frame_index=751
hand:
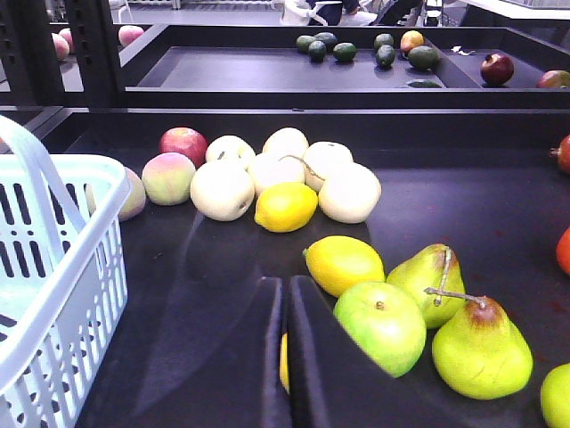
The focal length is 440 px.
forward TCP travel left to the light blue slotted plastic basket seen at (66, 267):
14.8 cm
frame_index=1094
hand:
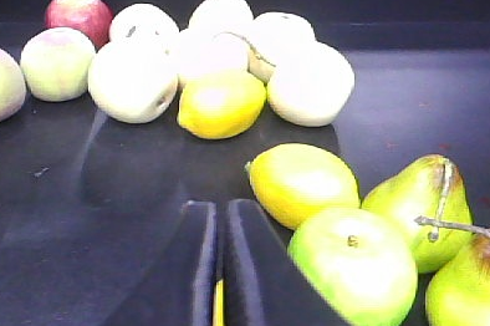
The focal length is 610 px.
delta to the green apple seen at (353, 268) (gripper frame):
Right by 8.2 cm, down by 15.5 cm, forward by 20.0 cm
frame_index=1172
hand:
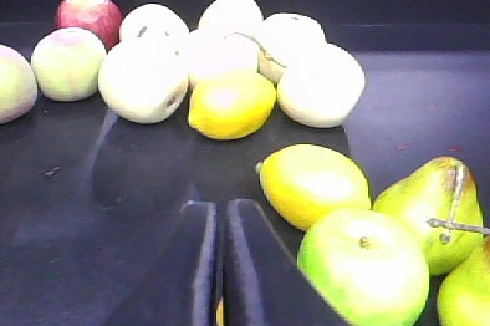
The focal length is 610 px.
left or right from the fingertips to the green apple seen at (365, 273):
Right
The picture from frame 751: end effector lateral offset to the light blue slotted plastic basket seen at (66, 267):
Left by 13.7 cm
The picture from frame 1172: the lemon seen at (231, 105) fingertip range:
44.0 cm
